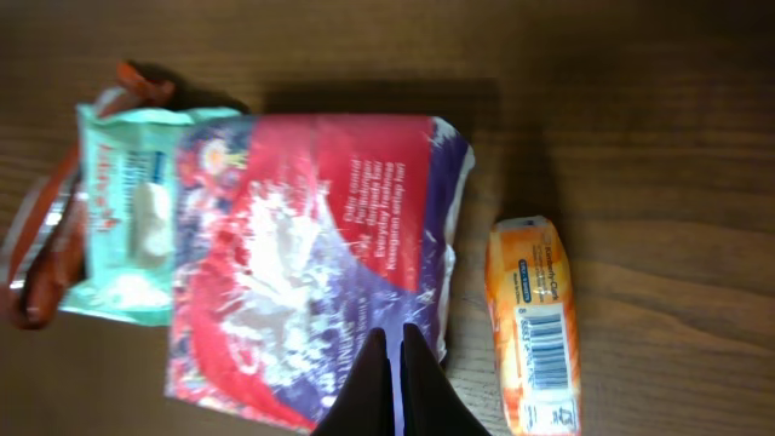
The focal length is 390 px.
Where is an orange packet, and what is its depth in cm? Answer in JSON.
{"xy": [528, 271], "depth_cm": 13.1}
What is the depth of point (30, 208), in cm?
22.3
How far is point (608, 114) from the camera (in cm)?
17.0
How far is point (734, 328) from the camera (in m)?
0.159
